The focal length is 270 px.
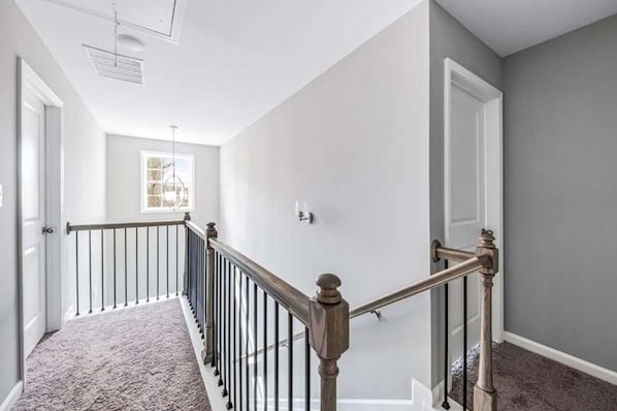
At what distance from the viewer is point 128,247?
5.32 metres

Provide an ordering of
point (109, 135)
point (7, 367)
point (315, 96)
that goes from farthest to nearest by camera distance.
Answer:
1. point (109, 135)
2. point (315, 96)
3. point (7, 367)

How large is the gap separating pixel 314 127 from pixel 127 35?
1625 millimetres

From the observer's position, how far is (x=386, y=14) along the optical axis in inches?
69.2

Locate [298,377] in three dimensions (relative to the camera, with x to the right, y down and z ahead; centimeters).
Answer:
(-10, 177, 286)

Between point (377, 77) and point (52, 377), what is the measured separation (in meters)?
2.99

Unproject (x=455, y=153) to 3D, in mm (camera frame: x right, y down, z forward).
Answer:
(1050, -374, 1960)

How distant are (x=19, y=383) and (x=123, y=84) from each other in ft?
8.63

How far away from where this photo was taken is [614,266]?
179 cm

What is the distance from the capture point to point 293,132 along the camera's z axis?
3047mm

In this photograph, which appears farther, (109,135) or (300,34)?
(109,135)

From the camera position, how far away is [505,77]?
225cm

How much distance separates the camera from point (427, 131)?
161cm

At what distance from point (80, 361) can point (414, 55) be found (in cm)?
309

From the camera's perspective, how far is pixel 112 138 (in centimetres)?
503

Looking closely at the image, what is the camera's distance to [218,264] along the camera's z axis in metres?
1.77

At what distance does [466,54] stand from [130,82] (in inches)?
120

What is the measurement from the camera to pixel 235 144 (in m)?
5.00

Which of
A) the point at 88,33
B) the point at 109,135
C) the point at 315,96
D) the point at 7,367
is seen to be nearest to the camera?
the point at 7,367

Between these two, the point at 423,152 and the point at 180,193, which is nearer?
the point at 423,152

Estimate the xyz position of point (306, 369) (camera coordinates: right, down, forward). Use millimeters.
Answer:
(-5, 530, 899)

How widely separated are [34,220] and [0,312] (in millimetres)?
962
